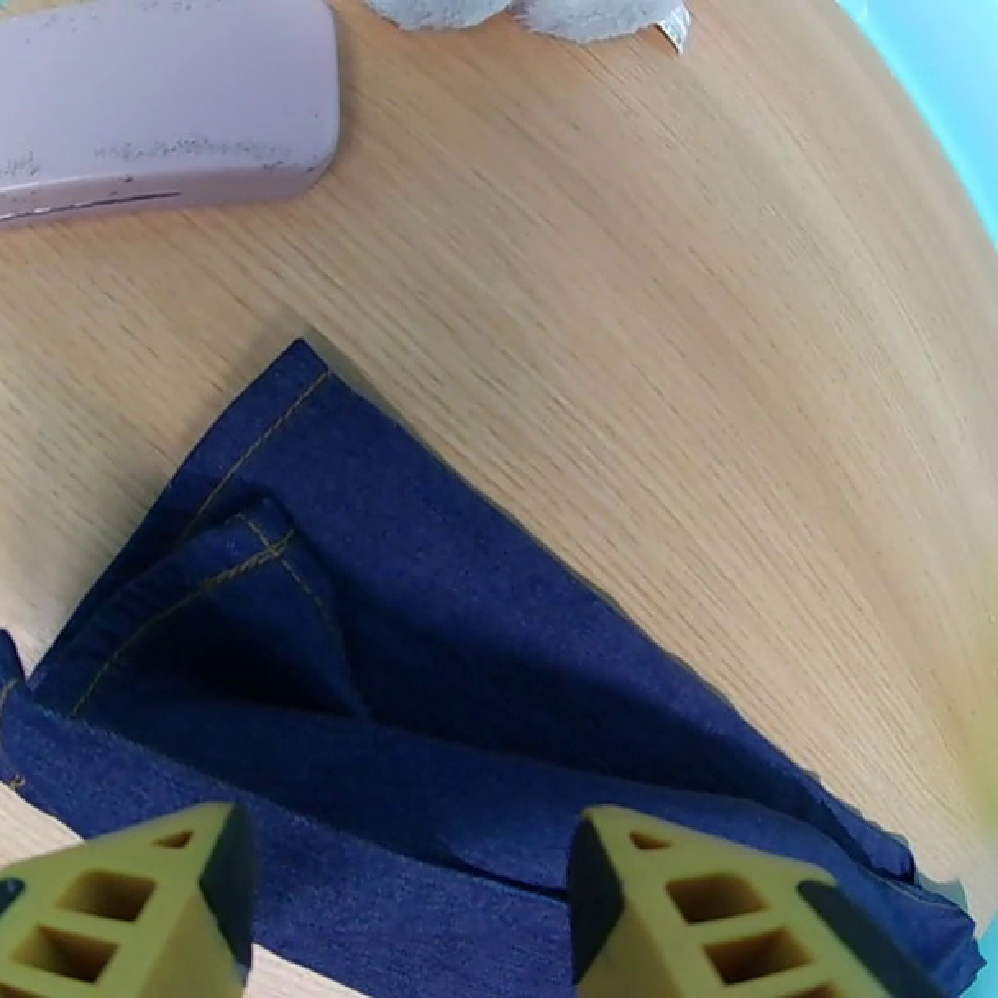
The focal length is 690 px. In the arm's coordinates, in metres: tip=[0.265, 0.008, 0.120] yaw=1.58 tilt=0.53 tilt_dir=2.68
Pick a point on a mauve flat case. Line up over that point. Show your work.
Mauve flat case: pixel (82, 114)
Spot straight below the gripper: (328, 671)
Offset right in the image: about -0.075 m
Offset up in the image: about 0.153 m
Image right, in the arm's axes = (cos(yaw), sin(yaw)) = (cos(1.58), sin(1.58)) = (-0.009, 1.000)
Image up, in the arm's axes = (-sin(yaw), cos(yaw)) = (-1.000, -0.009)
Move = offset right * image right + offset up * image up = -0.075 * (-0.009, 1.000) + 0.153 * (-1.000, -0.009) = (-0.152, -0.076) m
Target = tip + move = (0.265, 0.008) + (-0.152, -0.076) = (0.113, -0.068) m
Length of the move = sqrt((-0.152)^2 + (-0.076)^2) = 0.170 m
Lined up before the move (within 0.02 m)? 0.170 >= 0.02, so no
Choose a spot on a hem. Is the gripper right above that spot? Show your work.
Hem: pixel (345, 659)
Spot straight below the gripper: (328, 671)
Offset right in the image: about 0.006 m
Offset up in the image: about 0.002 m
Image right, in the arm's axes = (cos(yaw), sin(yaw)) = (cos(1.58), sin(1.58)) = (-0.009, 1.000)
Image up, in the arm's axes = (-sin(yaw), cos(yaw)) = (-1.000, -0.009)
Move = offset right * image right + offset up * image up = 0.006 * (-0.009, 1.000) + 0.002 * (-1.000, -0.009) = (-0.002, 0.006) m
Target = tip + move = (0.265, 0.008) + (-0.002, 0.006) = (0.263, 0.014) m
Length of the move = sqrt((-0.002)^2 + 0.006^2) = 0.006 m
Lined up (within 0.02 m)? 0.006 < 0.02, so yes
